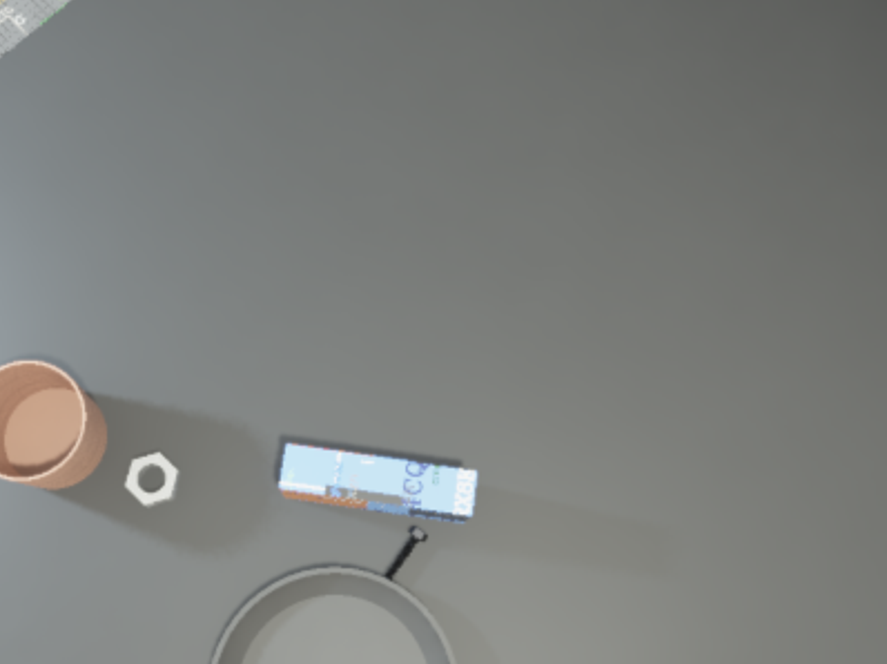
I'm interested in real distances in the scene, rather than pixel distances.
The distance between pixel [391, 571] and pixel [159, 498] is 5 inches.
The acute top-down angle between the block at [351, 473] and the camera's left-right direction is 7°.
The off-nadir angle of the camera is 14°.
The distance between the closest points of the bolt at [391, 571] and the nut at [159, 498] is 5 inches.
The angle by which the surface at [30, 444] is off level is 0°.
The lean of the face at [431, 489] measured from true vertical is 90°.
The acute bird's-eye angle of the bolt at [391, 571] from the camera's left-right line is 56°.
